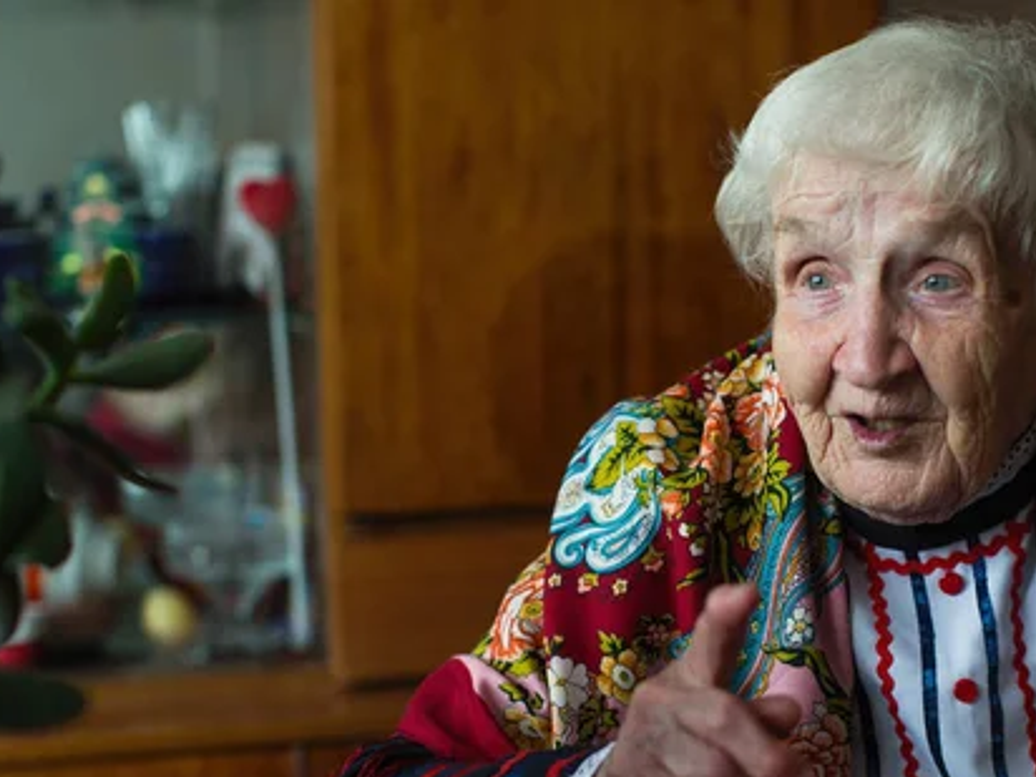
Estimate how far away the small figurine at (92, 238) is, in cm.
244.9
